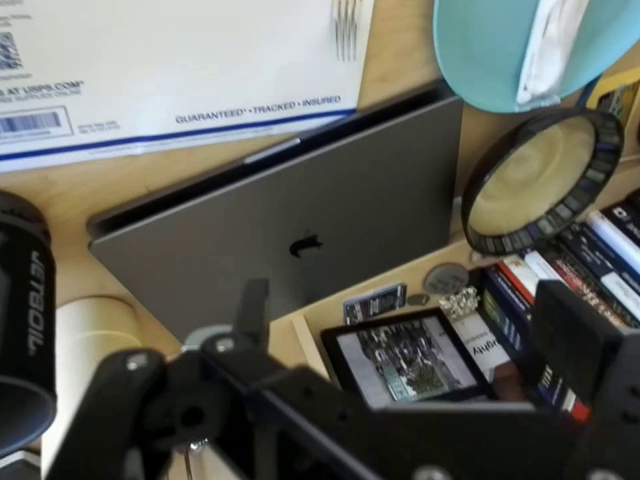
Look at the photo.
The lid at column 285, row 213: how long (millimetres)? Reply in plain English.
Looks like 368 mm.
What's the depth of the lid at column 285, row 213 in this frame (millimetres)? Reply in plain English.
That's 493 mm.
